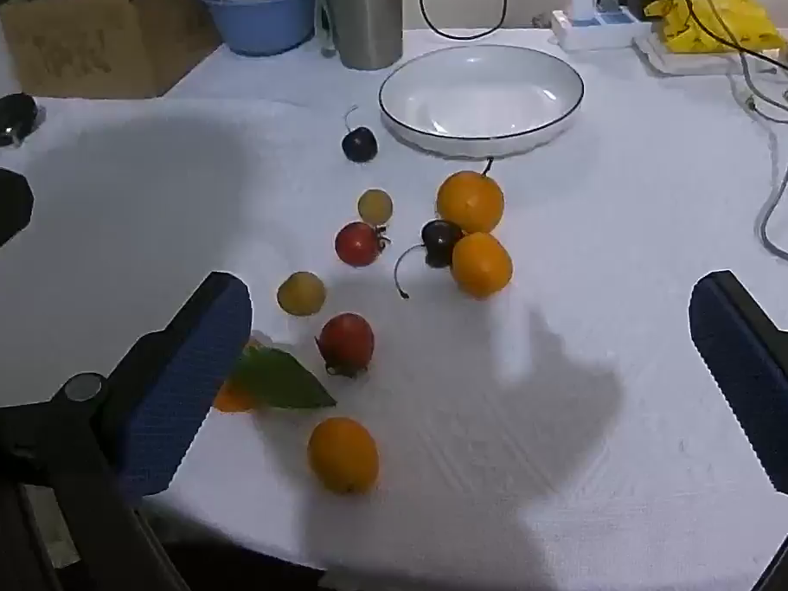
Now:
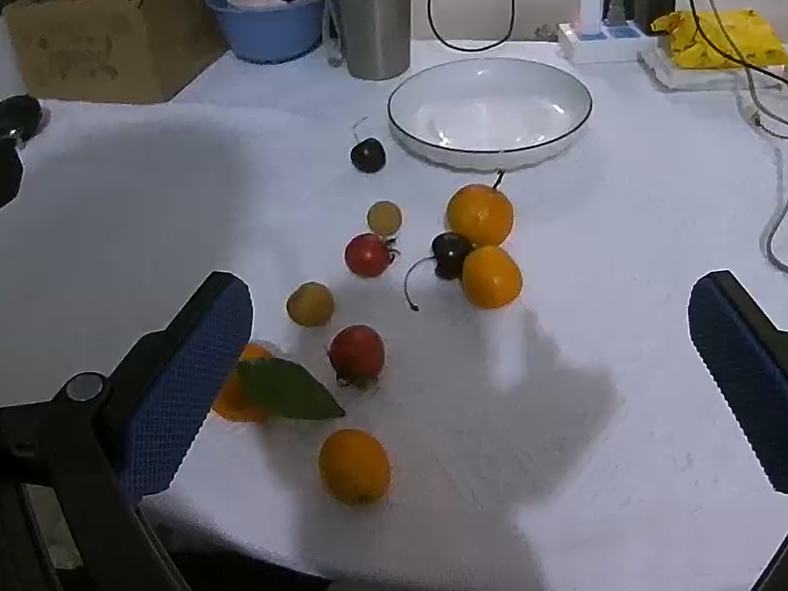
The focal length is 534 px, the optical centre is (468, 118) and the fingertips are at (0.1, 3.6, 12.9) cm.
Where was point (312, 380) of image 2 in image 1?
[302, 369]
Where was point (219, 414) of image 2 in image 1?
[216, 409]
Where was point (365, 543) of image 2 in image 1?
[357, 533]
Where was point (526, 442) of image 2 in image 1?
[515, 428]
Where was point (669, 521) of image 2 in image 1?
[663, 509]
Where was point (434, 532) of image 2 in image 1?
[426, 522]
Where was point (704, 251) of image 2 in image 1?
[698, 236]
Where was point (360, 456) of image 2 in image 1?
[349, 444]
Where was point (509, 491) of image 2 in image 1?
[498, 478]
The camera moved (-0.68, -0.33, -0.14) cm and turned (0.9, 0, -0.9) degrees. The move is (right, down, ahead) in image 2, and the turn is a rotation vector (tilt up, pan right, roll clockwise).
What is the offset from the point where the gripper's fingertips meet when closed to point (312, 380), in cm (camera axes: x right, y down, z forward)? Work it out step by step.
Same point in image 1: (302, 369)
Lens distortion: too large to triangulate
Depth ≈ 23.1 cm
Right of the camera ≈ -7.6 cm
Down from the camera ≈ 12.8 cm
From the fingertips = (right, down, depth) - fingertips = (-7.6, 12.8, 23.1) - (0.1, 3.6, 12.9) = (-7.7, 9.2, 10.2) cm
Between the fingers? no
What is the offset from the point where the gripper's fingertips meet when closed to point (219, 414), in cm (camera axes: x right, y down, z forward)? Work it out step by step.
Same point in image 1: (216, 409)
Lens distortion: too large to triangulate
Depth ≈ 21.1 cm
Right of the camera ≈ -12.2 cm
Down from the camera ≈ 14.4 cm
From the fingertips = (right, down, depth) - fingertips = (-12.2, 14.4, 21.1) - (0.1, 3.6, 12.9) = (-12.3, 10.8, 8.2) cm
Between the fingers? no
